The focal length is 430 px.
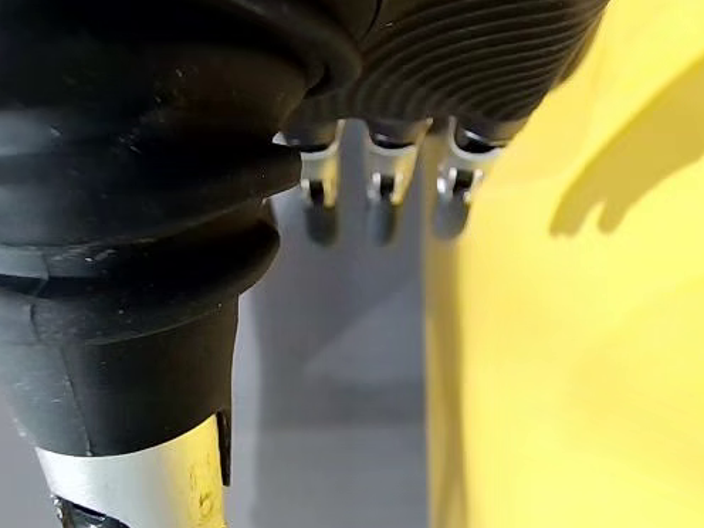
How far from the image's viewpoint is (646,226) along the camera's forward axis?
15.1 centimetres

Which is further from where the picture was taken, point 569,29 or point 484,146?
point 484,146

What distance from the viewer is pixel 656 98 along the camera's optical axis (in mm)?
147

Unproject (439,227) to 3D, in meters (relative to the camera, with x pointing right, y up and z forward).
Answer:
(0.031, 0.013, 0.156)

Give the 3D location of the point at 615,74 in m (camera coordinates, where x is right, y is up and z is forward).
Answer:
(0.096, 0.069, 0.167)

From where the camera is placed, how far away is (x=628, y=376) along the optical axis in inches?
6.14

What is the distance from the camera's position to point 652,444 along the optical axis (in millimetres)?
142

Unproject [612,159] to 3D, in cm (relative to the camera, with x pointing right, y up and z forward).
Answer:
(9.7, 3.9, 16.9)

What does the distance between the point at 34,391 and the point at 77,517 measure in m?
0.028

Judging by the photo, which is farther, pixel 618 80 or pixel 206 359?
pixel 618 80

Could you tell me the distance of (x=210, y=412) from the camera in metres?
0.076

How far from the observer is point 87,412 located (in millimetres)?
63

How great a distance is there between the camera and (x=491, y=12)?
6.5 centimetres

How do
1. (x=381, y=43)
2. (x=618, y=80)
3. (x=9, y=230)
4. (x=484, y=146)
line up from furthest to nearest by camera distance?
1. (x=618, y=80)
2. (x=484, y=146)
3. (x=381, y=43)
4. (x=9, y=230)

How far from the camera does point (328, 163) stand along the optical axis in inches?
5.46

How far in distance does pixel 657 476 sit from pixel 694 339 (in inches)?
1.85

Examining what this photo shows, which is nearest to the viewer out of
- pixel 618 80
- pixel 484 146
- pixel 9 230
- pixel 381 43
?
pixel 9 230

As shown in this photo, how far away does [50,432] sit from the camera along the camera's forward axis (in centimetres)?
6.4

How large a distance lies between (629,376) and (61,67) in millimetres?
180

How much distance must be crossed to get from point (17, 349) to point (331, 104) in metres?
0.067

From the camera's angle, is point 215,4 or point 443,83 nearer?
point 215,4

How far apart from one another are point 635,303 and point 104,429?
0.542 feet

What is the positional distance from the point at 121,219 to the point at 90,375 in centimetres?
2.9
